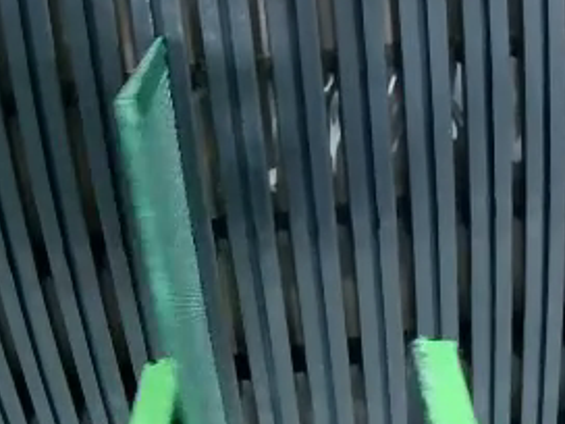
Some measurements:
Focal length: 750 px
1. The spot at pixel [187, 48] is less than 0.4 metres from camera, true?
yes
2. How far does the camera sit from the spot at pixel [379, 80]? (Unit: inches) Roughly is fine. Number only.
7
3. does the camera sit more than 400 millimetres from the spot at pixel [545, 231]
no
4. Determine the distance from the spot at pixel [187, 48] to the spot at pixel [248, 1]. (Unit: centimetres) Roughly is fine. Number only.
2
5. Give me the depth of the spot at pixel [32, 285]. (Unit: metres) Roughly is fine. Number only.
0.19
